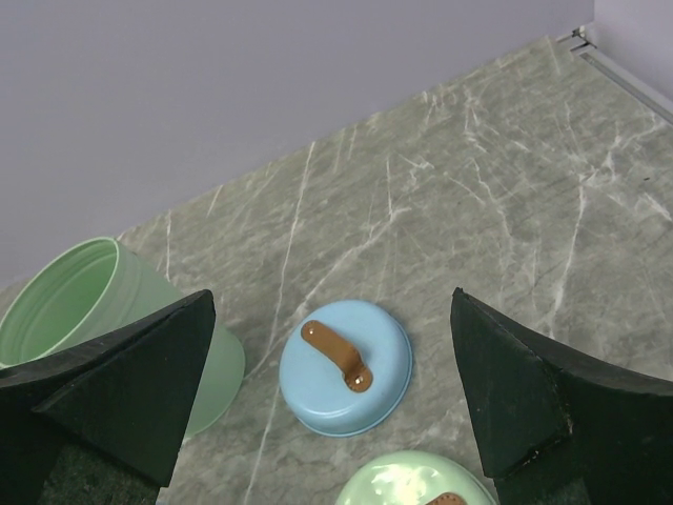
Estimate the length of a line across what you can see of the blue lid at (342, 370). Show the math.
True size ~ 10.5 cm
Edges: (296, 416), (394, 319)
Apparent size = sqrt((394 - 296)**2 + (416 - 319)**2) = 138 px
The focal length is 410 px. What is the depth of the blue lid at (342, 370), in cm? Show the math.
Distance = focal length * true size / apparent size = 410 * 10.5 / 138 = 31.2 cm
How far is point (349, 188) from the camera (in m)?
0.480
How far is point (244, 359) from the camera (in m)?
0.387
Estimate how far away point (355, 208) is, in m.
0.455
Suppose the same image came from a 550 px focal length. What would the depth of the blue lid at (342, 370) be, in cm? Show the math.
Distance = focal length * true size / apparent size = 550 * 10.5 / 138 = 41.8 cm
